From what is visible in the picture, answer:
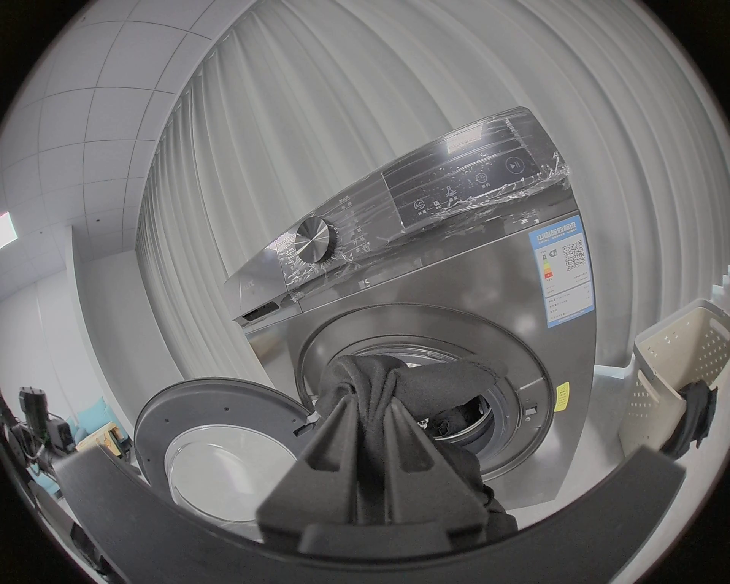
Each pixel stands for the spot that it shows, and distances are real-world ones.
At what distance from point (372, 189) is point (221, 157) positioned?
3.993 feet

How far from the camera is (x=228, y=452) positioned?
0.837 ft

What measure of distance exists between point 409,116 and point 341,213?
0.576 meters

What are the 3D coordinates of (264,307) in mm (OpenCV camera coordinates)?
(-181, 27, 334)

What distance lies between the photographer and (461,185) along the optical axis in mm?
170

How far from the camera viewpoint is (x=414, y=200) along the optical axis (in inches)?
7.58

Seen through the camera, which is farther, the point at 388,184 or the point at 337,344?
the point at 337,344

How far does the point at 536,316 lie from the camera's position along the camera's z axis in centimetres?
17.8

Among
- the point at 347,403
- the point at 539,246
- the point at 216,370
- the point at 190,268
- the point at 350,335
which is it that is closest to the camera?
the point at 347,403

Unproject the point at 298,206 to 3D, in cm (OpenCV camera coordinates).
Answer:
(-27.4, -35.2, 75.0)

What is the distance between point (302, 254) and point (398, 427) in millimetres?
232

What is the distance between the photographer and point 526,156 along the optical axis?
0.135 m

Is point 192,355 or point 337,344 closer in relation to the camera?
point 337,344

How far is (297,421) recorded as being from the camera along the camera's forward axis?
0.337m

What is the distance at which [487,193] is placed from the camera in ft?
0.524

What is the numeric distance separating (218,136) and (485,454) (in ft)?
5.690

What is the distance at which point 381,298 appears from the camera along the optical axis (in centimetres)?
24.3

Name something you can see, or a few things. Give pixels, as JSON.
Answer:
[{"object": "laundry basket", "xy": [670, 373]}]
